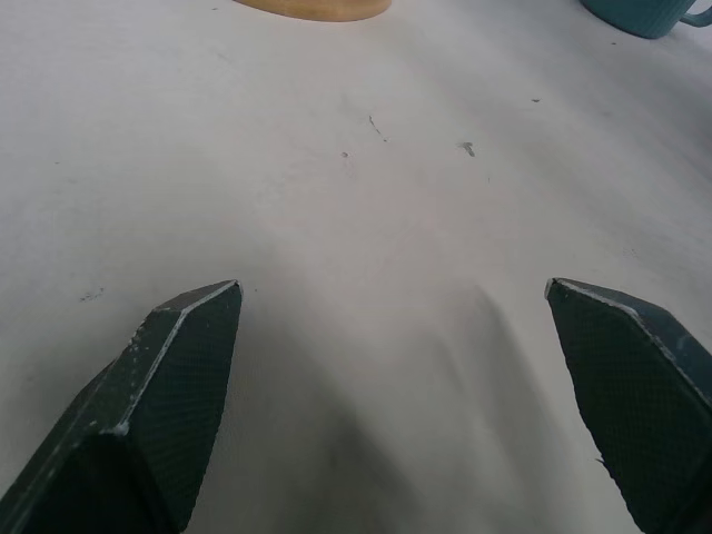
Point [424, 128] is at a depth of 17 centimeters.
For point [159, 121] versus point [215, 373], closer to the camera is point [215, 373].
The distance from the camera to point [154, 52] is 15 centimeters.
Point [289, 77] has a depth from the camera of 17 centimeters.
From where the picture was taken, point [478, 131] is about 17 centimeters away.
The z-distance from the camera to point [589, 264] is 14 centimeters.
